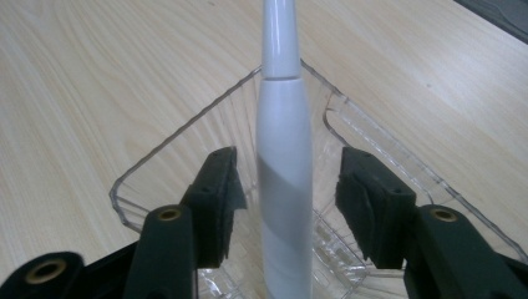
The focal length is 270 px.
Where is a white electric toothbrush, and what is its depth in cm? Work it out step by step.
Position in the image: (283, 115)
Edge pixels: (257, 149), (311, 149)
Size in the image = 311 - 257 = 54 px
Physical size: about 2.2 cm
Depth = focal length * physical size / size in the image = 270 * 2.2 / 54 = 11.0 cm
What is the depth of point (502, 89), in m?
0.245
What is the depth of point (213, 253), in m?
0.072
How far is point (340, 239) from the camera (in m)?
0.191
